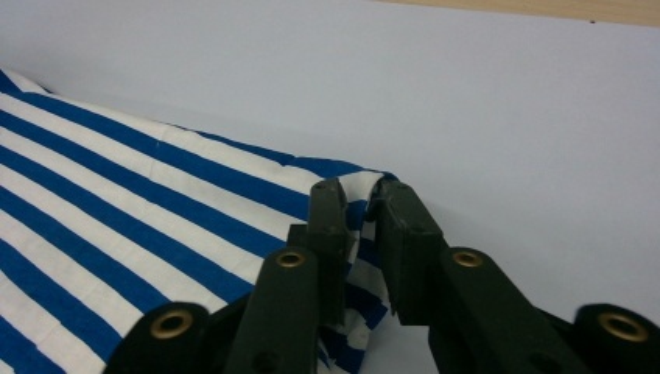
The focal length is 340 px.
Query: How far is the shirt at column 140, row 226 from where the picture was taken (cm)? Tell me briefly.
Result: The depth is 14.7 cm.
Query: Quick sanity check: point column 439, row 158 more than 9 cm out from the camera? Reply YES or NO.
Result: YES
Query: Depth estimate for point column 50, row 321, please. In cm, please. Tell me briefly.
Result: I'd say 11.5 cm.
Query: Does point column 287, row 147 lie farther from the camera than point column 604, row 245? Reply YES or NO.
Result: YES
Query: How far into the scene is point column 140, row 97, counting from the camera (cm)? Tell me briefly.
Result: About 21.2 cm from the camera.
